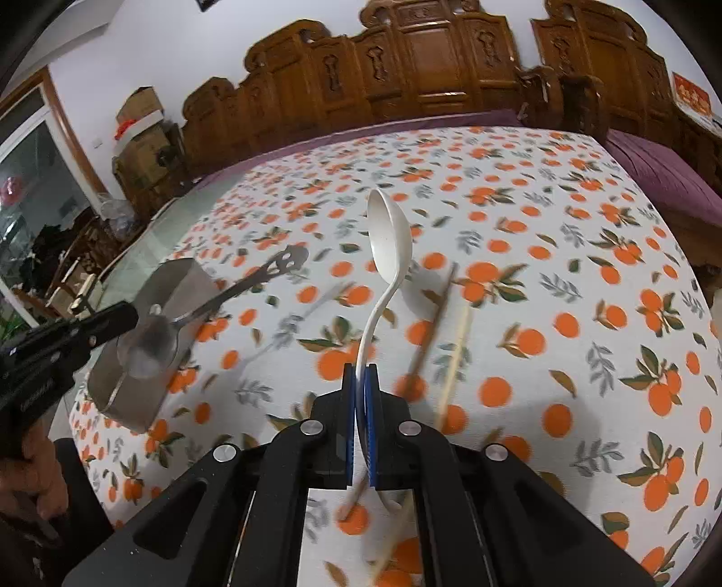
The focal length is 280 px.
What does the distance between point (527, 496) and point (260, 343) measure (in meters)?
0.23

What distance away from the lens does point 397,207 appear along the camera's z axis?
141mm

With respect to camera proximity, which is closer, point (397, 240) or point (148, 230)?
point (397, 240)

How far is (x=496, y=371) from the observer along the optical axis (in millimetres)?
157

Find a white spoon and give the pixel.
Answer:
(388, 235)

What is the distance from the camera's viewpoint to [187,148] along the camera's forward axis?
152.8 cm

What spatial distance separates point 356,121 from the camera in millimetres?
1071

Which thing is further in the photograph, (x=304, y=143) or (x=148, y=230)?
(x=304, y=143)

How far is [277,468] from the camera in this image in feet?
0.20

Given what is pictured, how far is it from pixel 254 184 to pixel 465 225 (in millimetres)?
504

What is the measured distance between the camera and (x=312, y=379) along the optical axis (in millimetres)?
195

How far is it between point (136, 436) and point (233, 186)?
0.63 meters

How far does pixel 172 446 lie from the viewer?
18.6 cm

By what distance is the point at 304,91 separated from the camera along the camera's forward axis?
3.426ft

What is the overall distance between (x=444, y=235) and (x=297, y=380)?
185 millimetres

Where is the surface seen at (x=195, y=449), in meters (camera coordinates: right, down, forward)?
(-0.137, 0.121, 0.179)

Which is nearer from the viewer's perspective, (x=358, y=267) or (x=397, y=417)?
(x=397, y=417)

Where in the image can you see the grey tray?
(181, 280)

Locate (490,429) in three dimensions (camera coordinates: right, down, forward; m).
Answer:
(0.075, 0.071, 0.136)
